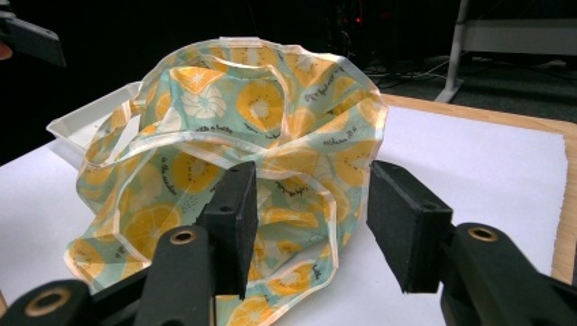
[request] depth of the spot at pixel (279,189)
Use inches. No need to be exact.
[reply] approx. 9 inches
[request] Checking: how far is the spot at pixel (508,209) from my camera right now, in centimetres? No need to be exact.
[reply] approx. 29 centimetres
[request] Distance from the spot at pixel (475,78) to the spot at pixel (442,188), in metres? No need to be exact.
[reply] approx. 1.77 metres
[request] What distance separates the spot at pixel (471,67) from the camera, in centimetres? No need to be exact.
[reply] approx. 184 centimetres
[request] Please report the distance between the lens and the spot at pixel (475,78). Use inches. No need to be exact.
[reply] approx. 68 inches
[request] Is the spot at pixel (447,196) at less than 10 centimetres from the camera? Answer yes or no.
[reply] no
